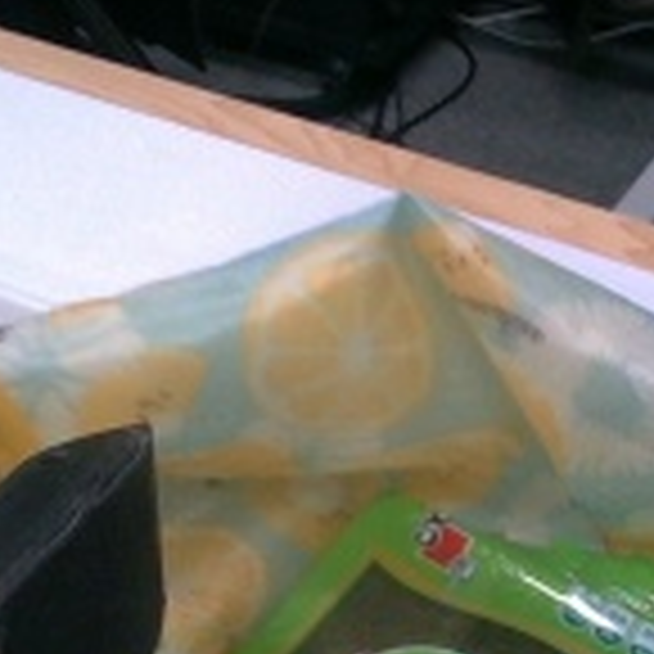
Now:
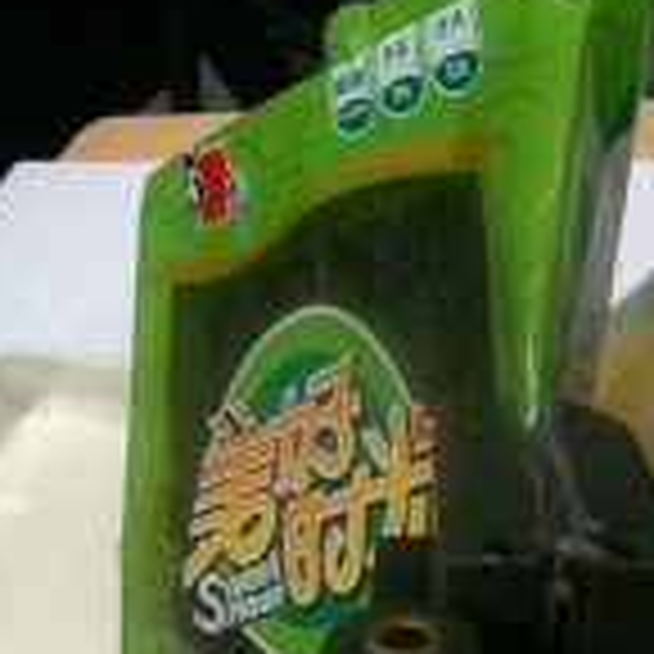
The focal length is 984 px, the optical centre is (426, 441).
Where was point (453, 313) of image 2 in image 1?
moved
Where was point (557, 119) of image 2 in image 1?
moved
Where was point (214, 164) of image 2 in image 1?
moved
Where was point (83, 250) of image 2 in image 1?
out of view
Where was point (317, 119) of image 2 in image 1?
moved
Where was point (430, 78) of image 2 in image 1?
moved
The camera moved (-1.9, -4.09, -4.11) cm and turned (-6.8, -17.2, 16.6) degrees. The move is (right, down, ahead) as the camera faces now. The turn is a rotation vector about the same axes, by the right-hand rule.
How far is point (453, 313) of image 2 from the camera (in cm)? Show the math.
In image 1: it moved, so can't triangulate
Estimated depth ≈ 11.9 cm
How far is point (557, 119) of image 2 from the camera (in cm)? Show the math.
In image 1: it moved, so can't triangulate
Estimated depth ≈ 10.1 cm
